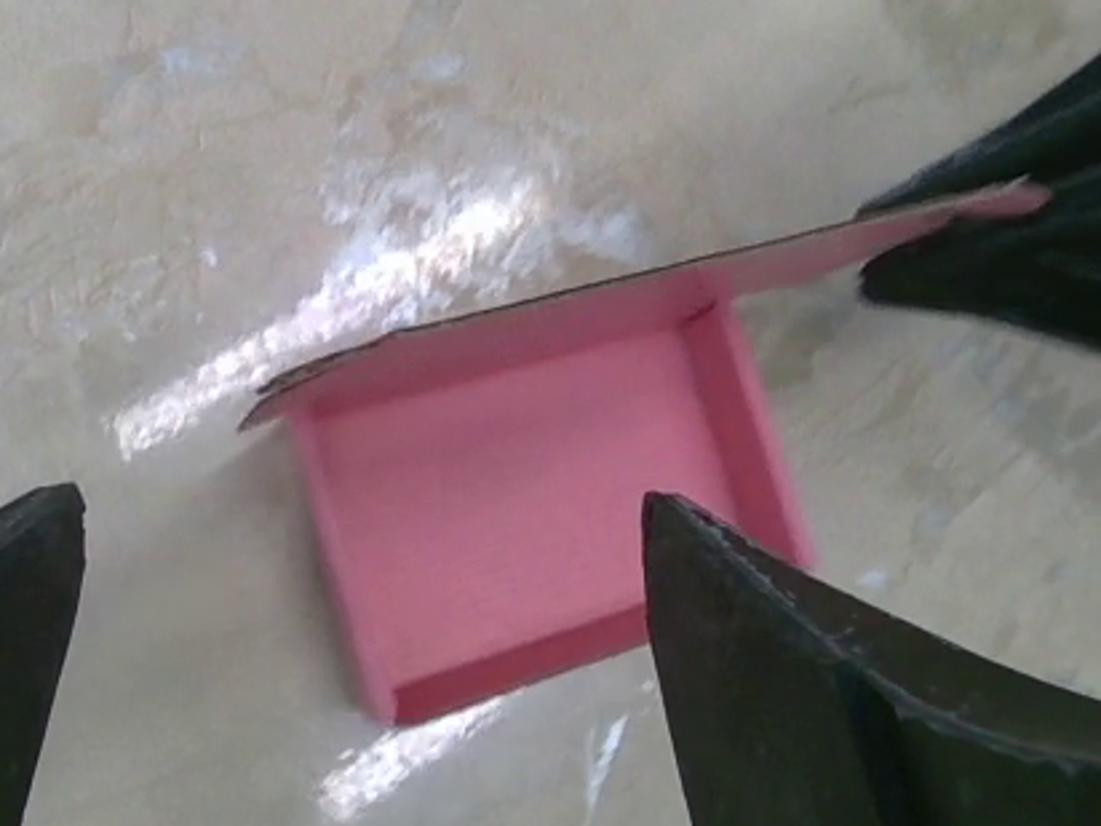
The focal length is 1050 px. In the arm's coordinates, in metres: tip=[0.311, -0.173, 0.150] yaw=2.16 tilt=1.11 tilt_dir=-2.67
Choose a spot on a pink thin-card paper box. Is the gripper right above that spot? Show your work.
Pink thin-card paper box: pixel (479, 450)
Going straight down, the gripper lands at: (266, 557)
Gap right in the image ≈ 0.059 m
Gap up in the image ≈ 0.030 m
Image right, in the arm's axes = (cos(yaw), sin(yaw)) = (cos(2.16), sin(2.16)) = (-0.556, 0.831)
Image up, in the arm's axes = (-sin(yaw), cos(yaw)) = (-0.831, -0.556)
Move = gap right × image right + gap up × image up = 0.059 × (-0.556, 0.831) + 0.030 × (-0.831, -0.556) = (-0.058, 0.032) m
Target = tip + move = (0.311, -0.173) + (-0.058, 0.032) = (0.253, -0.141) m
Length of the move = √((-0.058)² + 0.032²) = 0.066 m
Lined up (within 0.02 m)? 0.066 ≥ 0.02, so no
